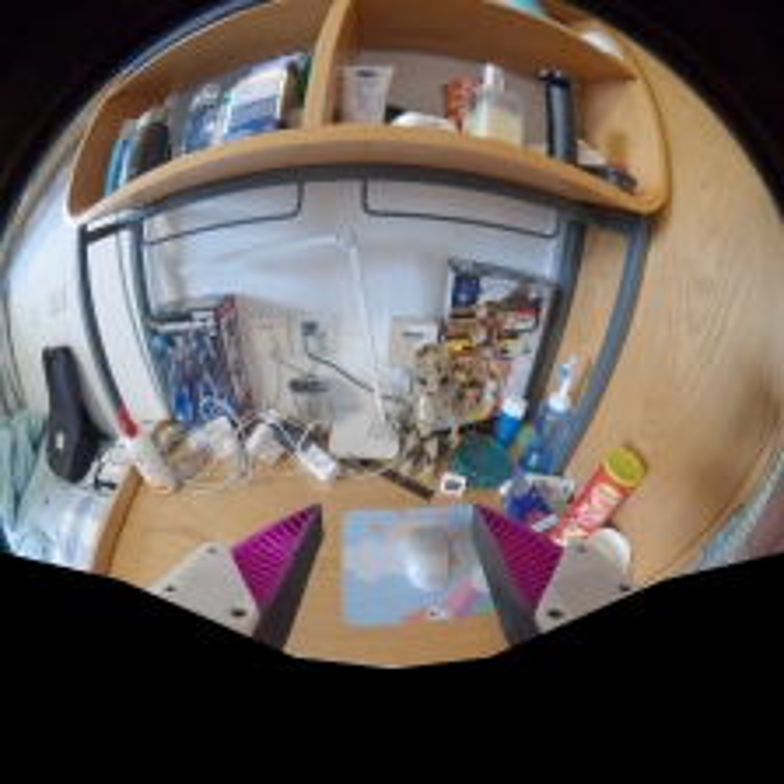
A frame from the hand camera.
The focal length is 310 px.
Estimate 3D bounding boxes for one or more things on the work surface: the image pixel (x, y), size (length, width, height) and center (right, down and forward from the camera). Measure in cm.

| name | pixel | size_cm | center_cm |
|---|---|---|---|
| teal round container | [484, 463] | [11.9, 10.4, 3.6] | [17.3, 14.5, 58.0] |

